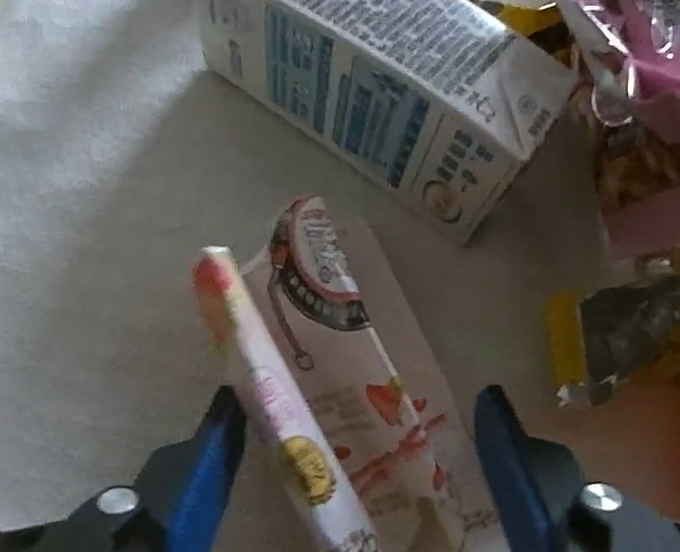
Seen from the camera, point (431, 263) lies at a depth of 6.1 in.
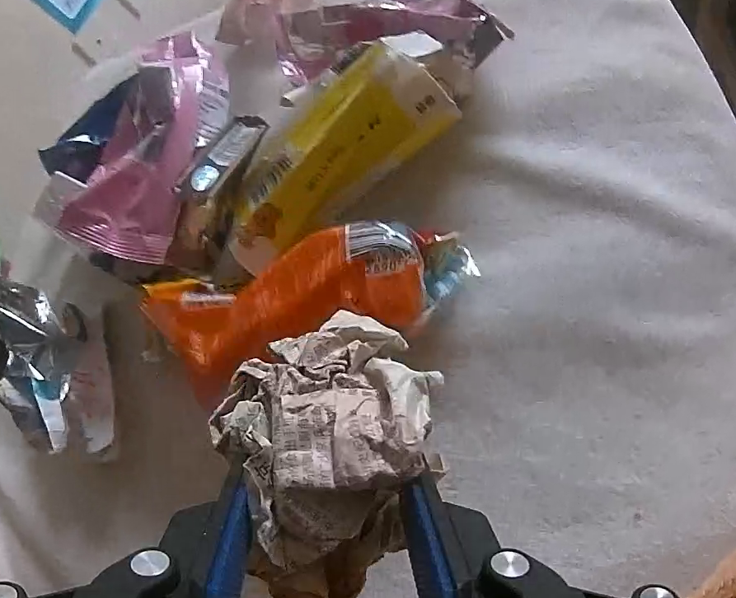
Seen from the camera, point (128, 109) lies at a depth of 10.3 in.
